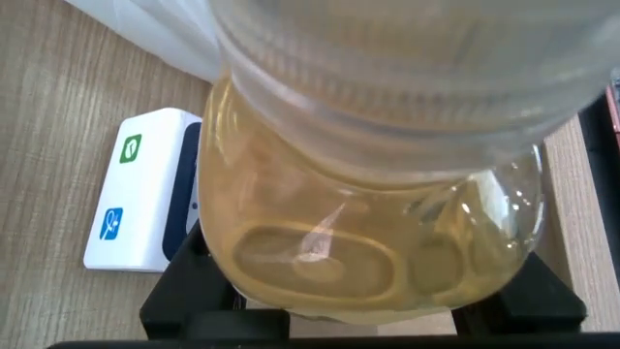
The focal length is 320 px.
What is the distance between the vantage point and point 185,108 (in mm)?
241

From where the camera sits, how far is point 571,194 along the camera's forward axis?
0.240m

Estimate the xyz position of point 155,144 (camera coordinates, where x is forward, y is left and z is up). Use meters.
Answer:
(0.173, 0.086, 0.015)

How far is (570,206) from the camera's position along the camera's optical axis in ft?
0.781

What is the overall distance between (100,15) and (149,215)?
0.446 ft

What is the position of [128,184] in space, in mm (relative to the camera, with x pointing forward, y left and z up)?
(171, 100, -7)

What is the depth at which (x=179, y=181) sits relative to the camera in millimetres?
170

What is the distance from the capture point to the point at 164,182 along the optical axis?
16.7cm

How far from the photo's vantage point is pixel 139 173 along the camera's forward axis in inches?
6.69

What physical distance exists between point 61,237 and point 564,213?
33.7cm

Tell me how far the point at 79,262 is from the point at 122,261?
3.6cm

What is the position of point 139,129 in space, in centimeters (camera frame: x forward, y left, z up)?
(18.3, 10.0, 2.5)

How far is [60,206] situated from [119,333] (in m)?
0.081

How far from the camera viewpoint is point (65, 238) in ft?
0.547

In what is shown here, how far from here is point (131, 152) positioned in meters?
0.179

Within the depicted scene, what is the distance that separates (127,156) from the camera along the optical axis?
18.0 centimetres

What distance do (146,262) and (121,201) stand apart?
39mm

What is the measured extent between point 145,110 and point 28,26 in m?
0.071
